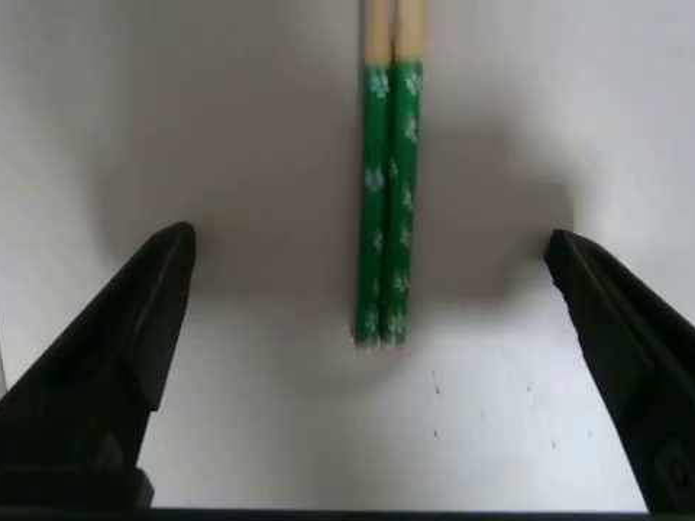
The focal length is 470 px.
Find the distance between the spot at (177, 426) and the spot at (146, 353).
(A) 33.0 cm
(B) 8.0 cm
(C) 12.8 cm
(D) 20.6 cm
B
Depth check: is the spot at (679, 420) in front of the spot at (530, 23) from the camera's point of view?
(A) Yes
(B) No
A
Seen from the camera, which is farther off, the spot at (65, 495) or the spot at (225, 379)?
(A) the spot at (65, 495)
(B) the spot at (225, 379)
B
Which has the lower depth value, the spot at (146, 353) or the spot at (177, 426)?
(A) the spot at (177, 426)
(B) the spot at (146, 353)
B
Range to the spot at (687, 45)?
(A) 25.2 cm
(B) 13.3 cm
B
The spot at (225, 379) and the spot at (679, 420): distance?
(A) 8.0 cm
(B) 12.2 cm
B
